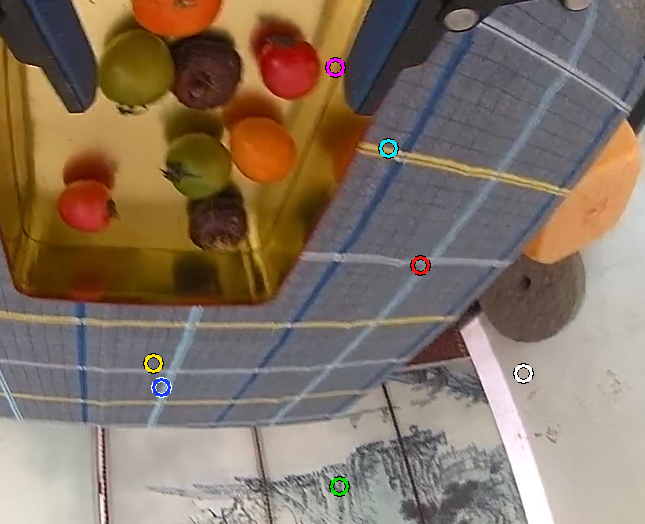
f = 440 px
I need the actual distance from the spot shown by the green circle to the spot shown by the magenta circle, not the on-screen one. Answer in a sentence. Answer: The distance is about 49.6 inches.
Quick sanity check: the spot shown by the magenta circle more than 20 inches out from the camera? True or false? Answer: false
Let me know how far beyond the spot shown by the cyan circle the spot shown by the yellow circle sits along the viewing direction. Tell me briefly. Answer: 6.0 inches more distance.
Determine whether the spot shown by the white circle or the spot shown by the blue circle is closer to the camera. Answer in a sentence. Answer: The closer one is the spot shown by the blue circle.
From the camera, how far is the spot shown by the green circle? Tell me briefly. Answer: Estimated at 47.6 inches.
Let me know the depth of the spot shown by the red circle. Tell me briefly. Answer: Approximately 16.5 inches.
